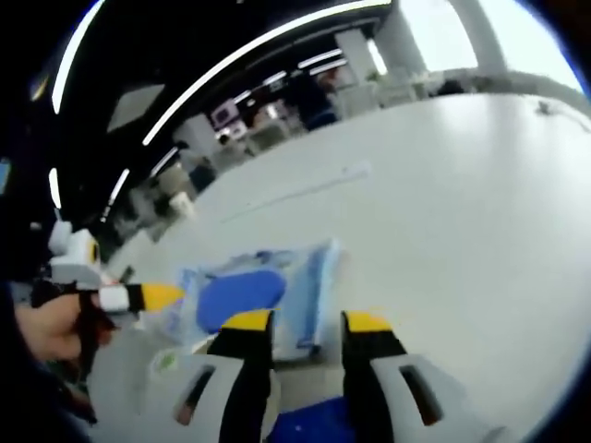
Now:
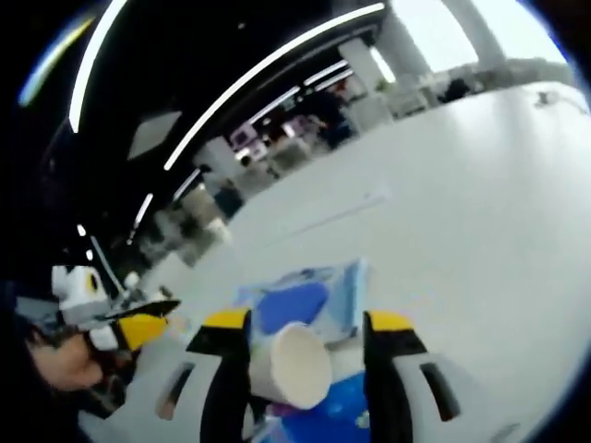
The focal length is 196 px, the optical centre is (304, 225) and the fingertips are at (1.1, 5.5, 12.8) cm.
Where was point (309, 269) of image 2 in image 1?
[265, 252]
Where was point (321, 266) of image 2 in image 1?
[282, 248]
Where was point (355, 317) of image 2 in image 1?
[318, 322]
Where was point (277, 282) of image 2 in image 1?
[225, 266]
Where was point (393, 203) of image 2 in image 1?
[376, 180]
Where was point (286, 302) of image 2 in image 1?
[233, 292]
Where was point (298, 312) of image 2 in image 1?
[246, 307]
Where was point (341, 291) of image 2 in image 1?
[302, 283]
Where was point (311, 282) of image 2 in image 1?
[264, 269]
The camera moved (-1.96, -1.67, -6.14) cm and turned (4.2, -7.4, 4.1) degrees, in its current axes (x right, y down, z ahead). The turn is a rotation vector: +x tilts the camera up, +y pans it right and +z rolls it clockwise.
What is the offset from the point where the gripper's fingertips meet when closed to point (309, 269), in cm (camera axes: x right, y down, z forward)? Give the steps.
Match in image 1: (265, 252)
Lens distortion: small
Without the rotation = (265, 252) rotated by (-4.2, 7.4, -4.1) degrees = (293, 268)
Shift in x = 293 − 309 = -16 px
Pixels from centre = 293 − 304 = -11 px
Depth = (focal length × move right − pixels from centre × move ahead) / shift = (196 × (-1.96) − (-11) × (-6.14)) / (-16) = (-384.16 − 67.54) / (-16) = -451.7 / (-16) = 28.2 cm
Right of the camera ≈ 0.7 cm
Down from the camera ≈ 6.6 cm
From the fingertips = (right, down, depth) − fingertips = (0.7, 6.6, 28.2) − (1.1, 5.5, 12.8) = (-0.4, 1.1, 15.4) cm
Between the fingers? no
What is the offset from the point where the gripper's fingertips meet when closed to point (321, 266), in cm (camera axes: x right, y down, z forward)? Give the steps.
Match in image 1: (282, 248)
Lens distortion: too large to triangulate
Depth by eye ≈ 28.8 cm
Right of the camera = (x − centre x) × depth / focal length = (321 − 304) × 28.8 / 196 = 2.5 cm
Down from the camera = (y − centre y) × depth / focal length = (266 − 225) × 28.8 / 196 = 6.0 cm
From the fingertips = (right, down, depth) − fingertips = (2.5, 6.0, 28.8) − (1.1, 5.5, 12.8) = (1.4, 0.5, 16.0) cm
Between the fingers? no
